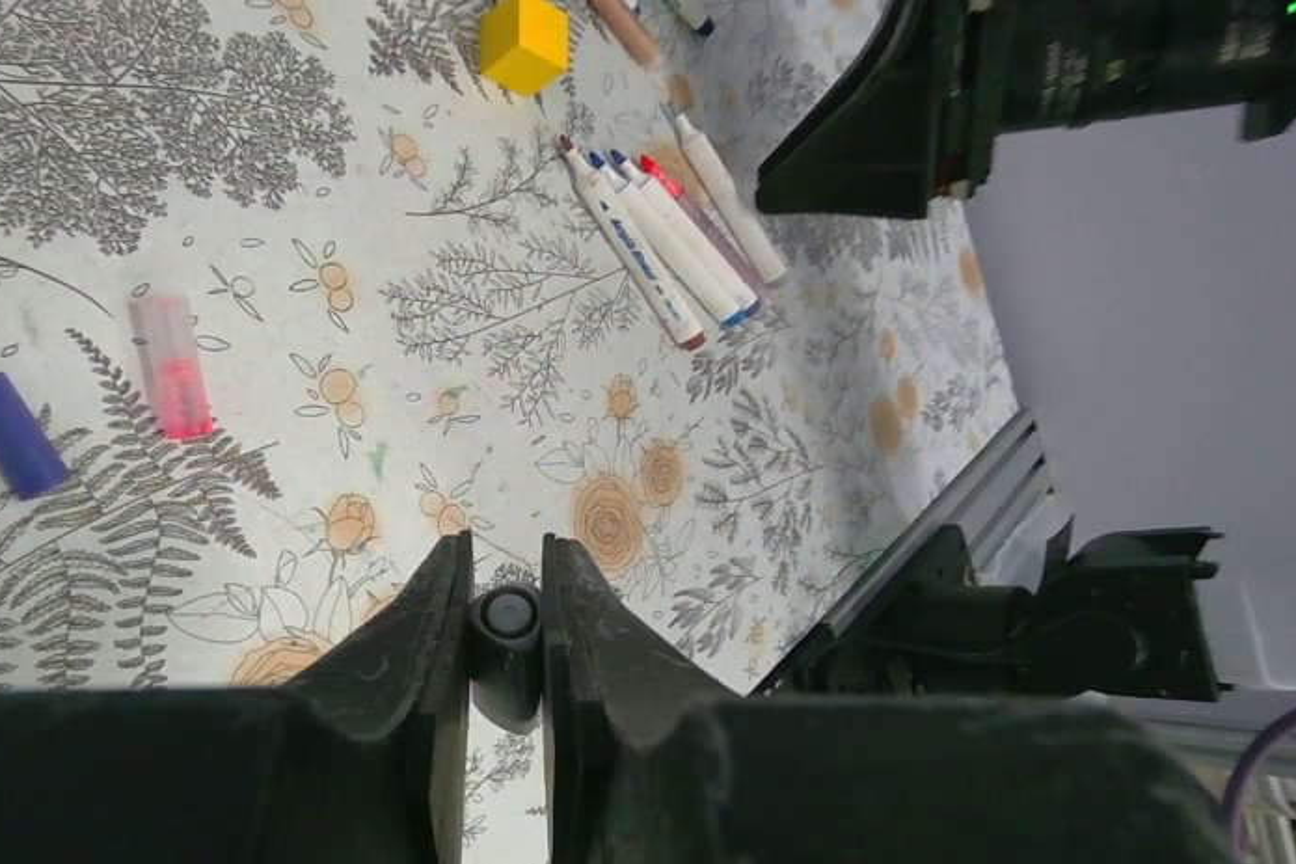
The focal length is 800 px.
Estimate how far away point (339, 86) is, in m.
0.274
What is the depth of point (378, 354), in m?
0.270
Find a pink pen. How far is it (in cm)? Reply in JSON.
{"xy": [177, 390], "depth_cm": 21.7}
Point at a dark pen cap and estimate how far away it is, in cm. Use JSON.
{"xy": [34, 470], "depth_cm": 19.3}
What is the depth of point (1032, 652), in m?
0.389
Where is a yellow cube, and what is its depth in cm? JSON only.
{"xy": [522, 60], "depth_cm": 30.8}
